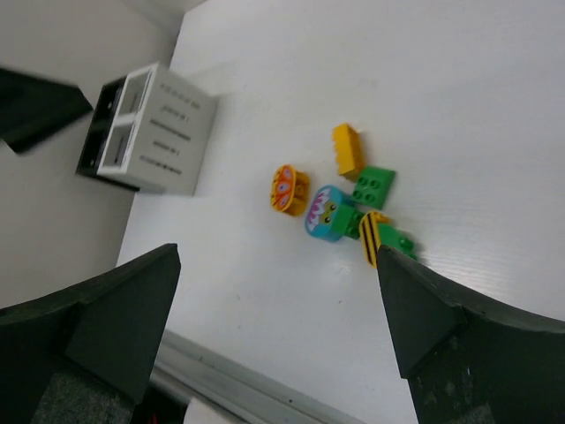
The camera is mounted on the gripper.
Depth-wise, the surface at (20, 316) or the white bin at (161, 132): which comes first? surface at (20, 316)
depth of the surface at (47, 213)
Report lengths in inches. 26.8
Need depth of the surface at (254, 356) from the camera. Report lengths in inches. 17.5
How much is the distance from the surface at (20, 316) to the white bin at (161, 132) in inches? 21.1
